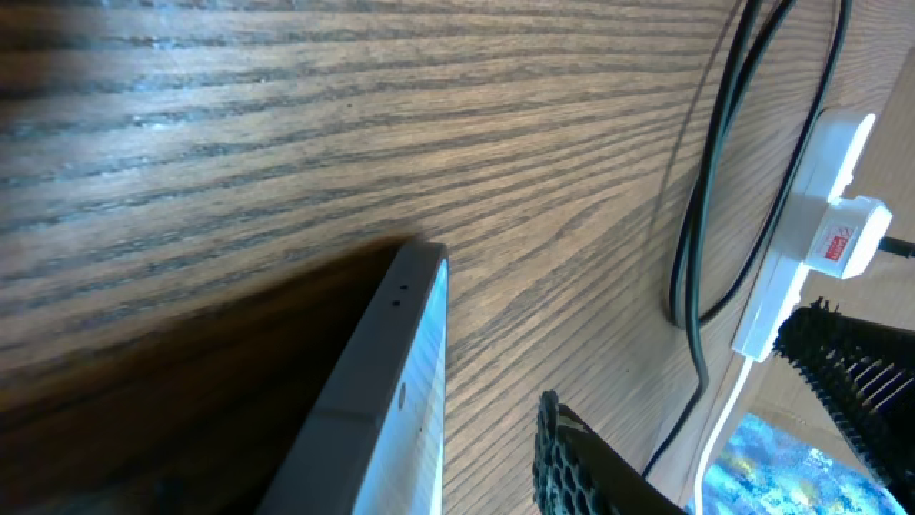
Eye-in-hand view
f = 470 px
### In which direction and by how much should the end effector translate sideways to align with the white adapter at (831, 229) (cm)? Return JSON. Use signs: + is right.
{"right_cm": 25.9}

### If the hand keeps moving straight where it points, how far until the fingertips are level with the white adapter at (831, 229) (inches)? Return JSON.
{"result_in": 8.9}

